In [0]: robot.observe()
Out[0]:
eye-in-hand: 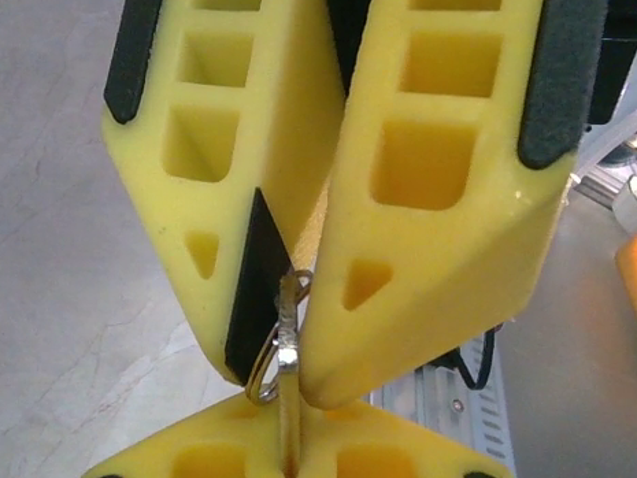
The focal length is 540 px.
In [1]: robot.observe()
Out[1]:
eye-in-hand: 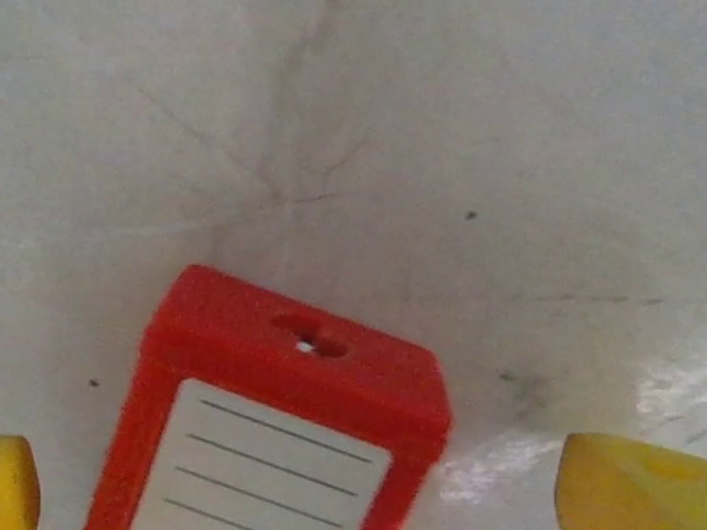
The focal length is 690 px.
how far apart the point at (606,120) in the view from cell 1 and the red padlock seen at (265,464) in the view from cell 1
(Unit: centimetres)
Best guess: 6.1 cm.
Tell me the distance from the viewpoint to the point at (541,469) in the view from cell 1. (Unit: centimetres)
10.8 cm or so.
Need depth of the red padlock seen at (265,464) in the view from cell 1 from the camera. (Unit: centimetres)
About 8.5 cm from the camera.
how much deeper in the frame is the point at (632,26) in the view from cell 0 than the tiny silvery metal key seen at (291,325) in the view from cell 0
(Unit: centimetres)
3.5 cm.
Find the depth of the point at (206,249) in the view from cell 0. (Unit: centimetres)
Around 6.7 cm.
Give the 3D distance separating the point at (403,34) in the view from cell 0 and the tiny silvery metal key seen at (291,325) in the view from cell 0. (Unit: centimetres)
Close to 3.7 cm.
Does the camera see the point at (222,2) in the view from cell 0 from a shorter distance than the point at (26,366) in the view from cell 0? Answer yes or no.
yes
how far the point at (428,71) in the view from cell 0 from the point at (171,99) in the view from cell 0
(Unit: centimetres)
3.3 cm or so.
